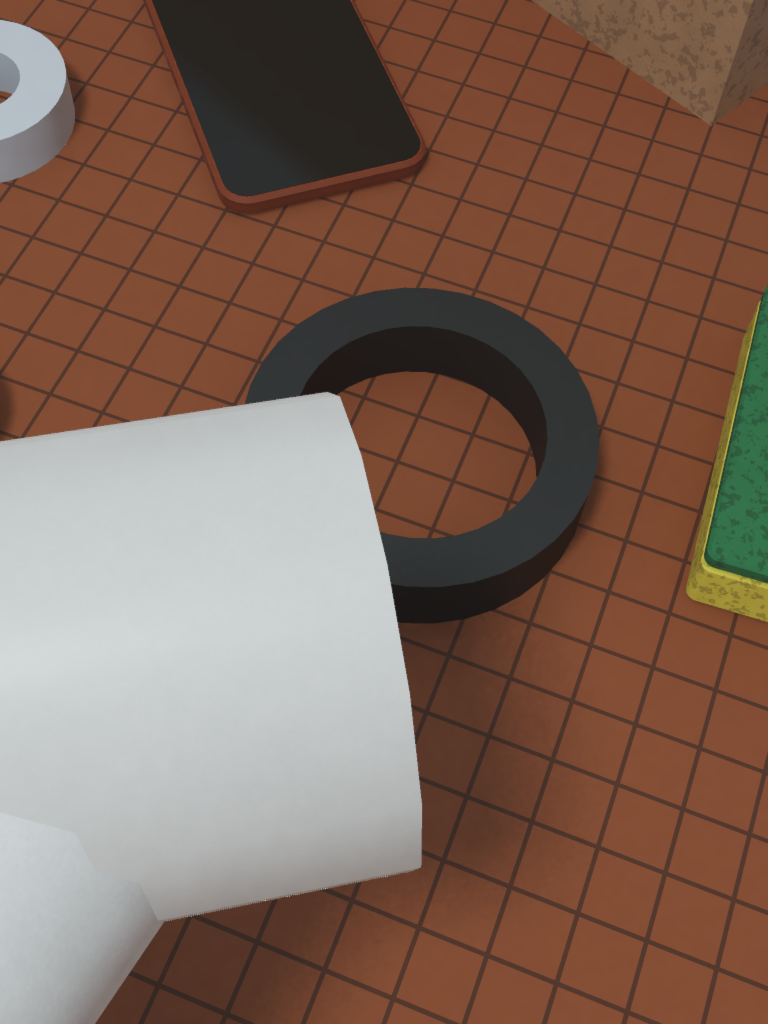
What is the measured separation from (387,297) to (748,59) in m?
0.174

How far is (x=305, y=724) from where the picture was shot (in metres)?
0.176

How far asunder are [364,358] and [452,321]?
31 millimetres

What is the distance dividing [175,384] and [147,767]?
25.7 centimetres

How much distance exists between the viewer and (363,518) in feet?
0.597

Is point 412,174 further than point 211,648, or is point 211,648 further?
point 412,174

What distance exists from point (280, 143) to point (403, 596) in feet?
0.624

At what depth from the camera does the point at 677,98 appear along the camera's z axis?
0.489 m

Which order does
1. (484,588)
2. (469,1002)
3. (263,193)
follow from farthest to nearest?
(263,193) → (484,588) → (469,1002)

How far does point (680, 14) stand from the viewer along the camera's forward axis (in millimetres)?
463

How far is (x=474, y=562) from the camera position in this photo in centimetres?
36.0

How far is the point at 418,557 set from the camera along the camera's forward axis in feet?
1.182

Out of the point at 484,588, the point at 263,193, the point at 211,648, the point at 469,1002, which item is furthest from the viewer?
the point at 263,193

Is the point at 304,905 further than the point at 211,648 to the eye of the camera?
Yes

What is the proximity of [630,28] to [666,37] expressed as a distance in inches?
0.68

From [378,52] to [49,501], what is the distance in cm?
35.4

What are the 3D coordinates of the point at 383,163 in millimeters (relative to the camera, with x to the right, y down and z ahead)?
(0, -125, 457)

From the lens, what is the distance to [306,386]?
39.1cm

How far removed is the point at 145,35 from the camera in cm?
49.8

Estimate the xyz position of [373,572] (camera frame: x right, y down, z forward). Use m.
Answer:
(-0.001, 0.008, 0.178)

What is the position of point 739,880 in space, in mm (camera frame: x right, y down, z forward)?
(95, 99, 342)

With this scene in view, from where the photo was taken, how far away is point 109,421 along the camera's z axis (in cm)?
40.8
